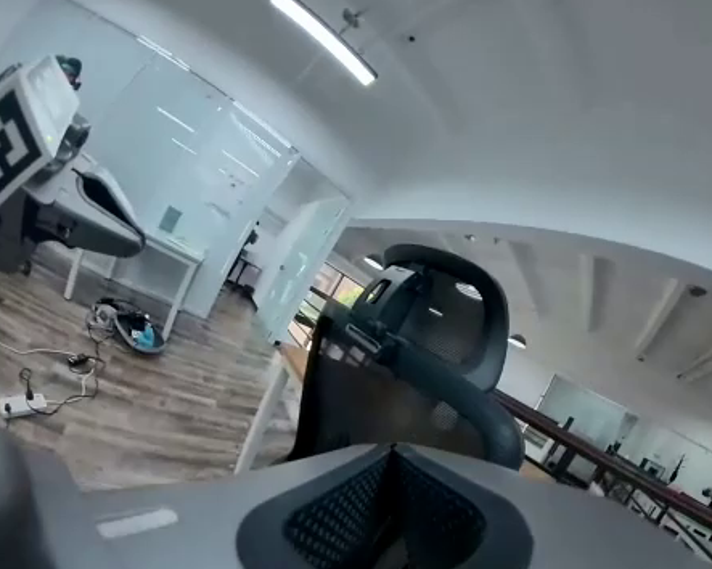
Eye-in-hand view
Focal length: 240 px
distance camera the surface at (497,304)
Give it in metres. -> 0.30
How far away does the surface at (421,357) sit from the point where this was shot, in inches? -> 11
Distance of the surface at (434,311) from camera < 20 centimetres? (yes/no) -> No
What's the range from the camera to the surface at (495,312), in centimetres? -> 30
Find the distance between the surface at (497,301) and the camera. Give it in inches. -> 12
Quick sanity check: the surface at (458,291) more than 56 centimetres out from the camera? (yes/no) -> No
